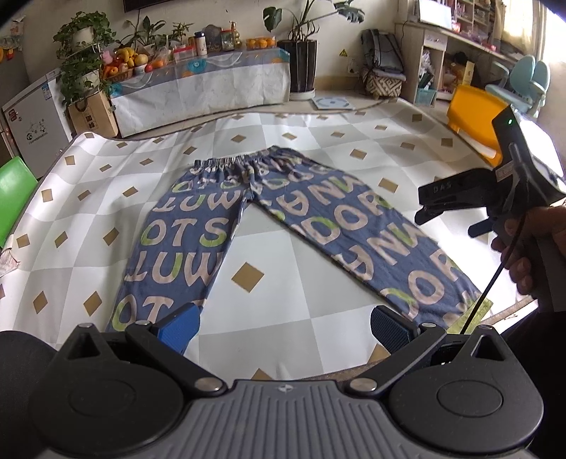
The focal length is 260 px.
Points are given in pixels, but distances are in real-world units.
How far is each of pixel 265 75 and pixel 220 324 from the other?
1664 mm

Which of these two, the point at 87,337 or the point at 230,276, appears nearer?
the point at 87,337

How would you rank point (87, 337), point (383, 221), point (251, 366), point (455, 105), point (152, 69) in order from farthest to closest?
point (152, 69) → point (455, 105) → point (383, 221) → point (251, 366) → point (87, 337)

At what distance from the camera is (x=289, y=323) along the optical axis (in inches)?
14.89

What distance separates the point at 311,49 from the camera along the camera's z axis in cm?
143.7

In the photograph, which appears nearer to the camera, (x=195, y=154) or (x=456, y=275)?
(x=456, y=275)

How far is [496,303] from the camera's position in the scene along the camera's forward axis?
36.5 cm

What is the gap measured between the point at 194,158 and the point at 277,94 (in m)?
1.162

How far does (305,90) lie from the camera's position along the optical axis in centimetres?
166.6

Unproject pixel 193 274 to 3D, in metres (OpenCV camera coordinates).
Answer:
(-0.159, 0.051, 0.440)

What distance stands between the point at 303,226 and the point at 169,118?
155.9cm

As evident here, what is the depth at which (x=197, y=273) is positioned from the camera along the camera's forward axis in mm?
441

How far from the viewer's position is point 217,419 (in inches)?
1.88

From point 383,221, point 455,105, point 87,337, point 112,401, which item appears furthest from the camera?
point 455,105

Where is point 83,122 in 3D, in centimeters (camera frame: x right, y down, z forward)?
(-133.7, -81.7, 122.6)

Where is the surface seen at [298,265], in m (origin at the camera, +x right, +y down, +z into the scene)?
(0.023, 0.034, 0.447)

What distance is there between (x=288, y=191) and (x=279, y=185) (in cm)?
3.2

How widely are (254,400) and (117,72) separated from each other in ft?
6.602

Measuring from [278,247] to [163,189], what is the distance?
0.415 metres

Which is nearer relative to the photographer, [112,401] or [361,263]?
[112,401]

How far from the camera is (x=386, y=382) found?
0.061 m

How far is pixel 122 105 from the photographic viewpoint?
1336mm

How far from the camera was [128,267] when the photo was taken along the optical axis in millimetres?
460
